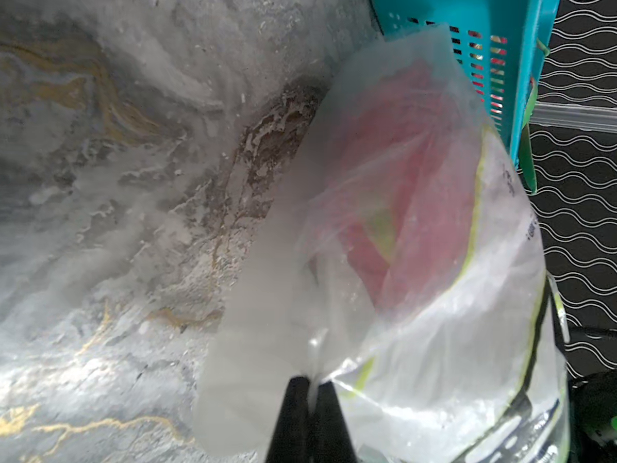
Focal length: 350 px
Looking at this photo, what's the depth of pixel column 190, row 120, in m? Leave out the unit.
0.134
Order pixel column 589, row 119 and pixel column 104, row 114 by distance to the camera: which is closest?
pixel column 104, row 114
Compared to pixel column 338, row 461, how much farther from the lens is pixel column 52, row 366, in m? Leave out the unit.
0.048
